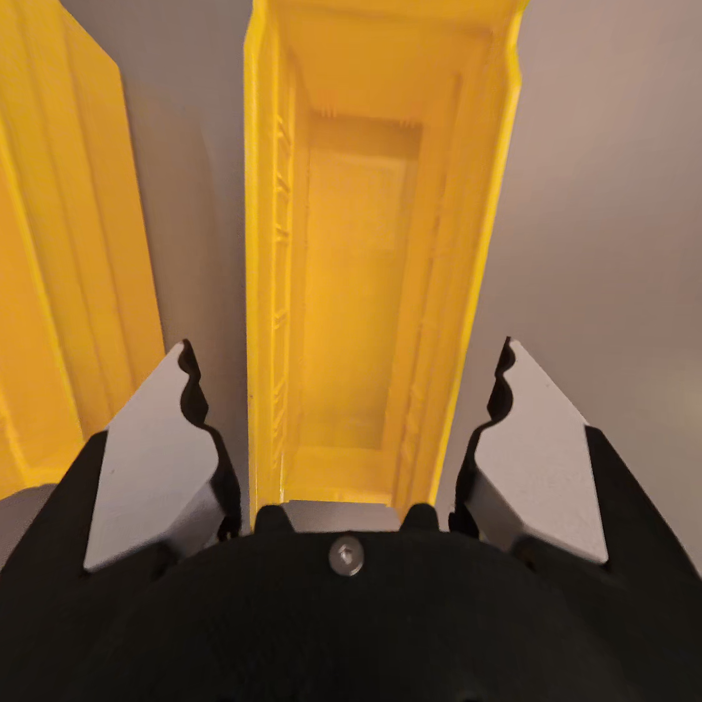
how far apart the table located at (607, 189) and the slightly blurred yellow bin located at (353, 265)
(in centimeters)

about 19.8 cm

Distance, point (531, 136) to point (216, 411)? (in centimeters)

about 32.4 cm

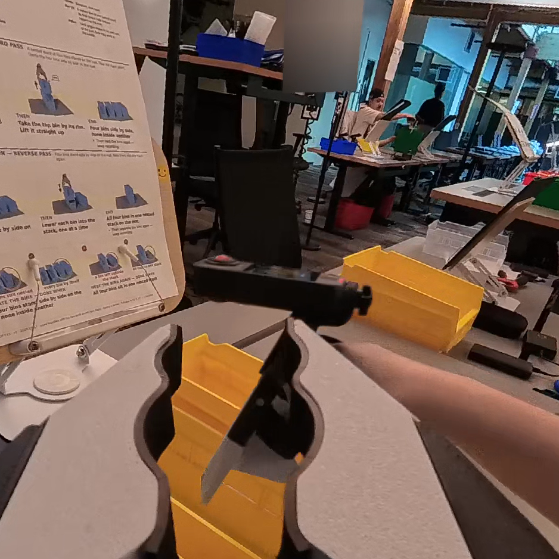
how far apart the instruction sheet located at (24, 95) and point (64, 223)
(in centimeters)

about 12.9 cm

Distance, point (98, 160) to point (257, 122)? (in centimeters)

about 391.3 cm

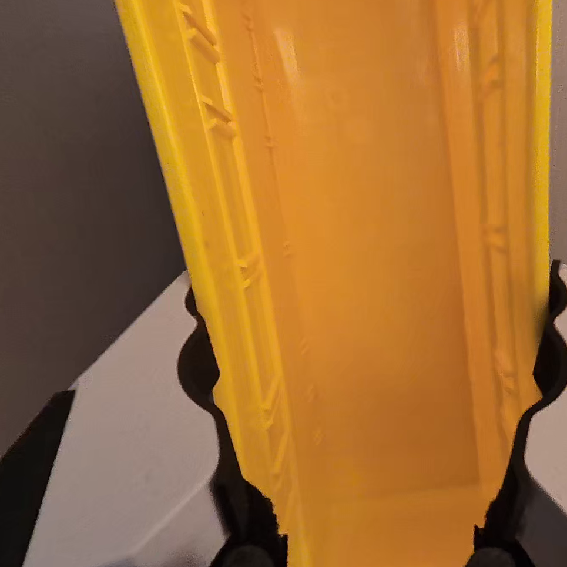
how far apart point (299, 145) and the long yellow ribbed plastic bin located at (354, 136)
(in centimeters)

about 2.4 cm

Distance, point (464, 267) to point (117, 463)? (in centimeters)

about 16.7 cm

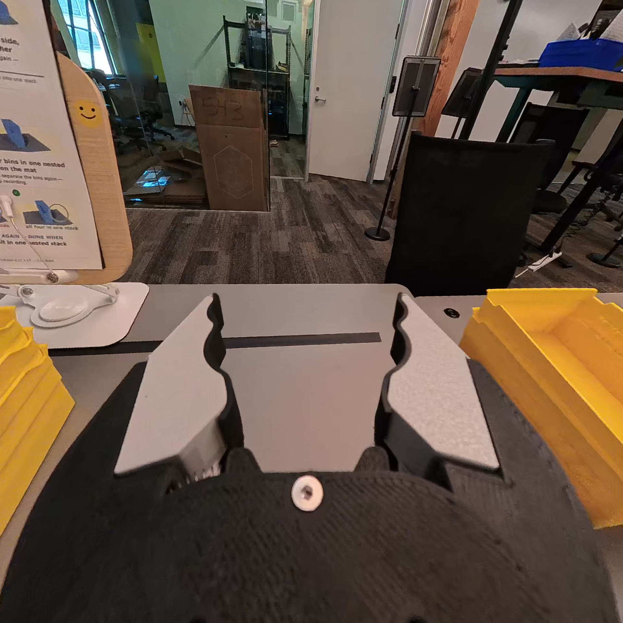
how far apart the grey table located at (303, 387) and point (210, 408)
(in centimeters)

about 32.7 cm

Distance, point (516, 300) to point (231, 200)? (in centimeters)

about 262.3 cm

